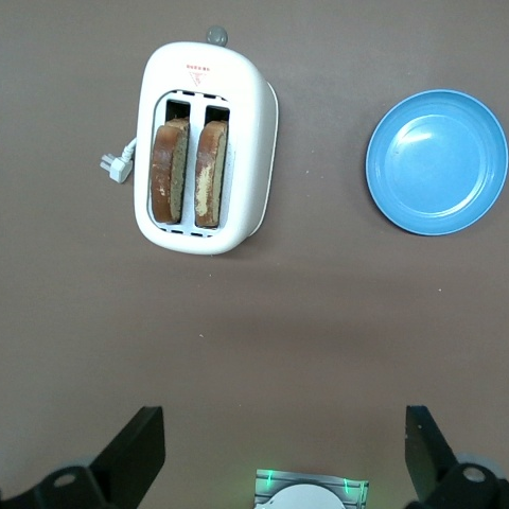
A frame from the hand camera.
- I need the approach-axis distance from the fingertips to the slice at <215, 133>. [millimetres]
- around 245 mm
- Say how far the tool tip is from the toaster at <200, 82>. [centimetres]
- around 36.5 cm
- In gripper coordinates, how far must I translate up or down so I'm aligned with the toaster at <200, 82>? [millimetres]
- up 220 mm
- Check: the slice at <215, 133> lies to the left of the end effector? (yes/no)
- yes
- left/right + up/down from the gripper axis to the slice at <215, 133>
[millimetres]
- left 83 mm; up 162 mm
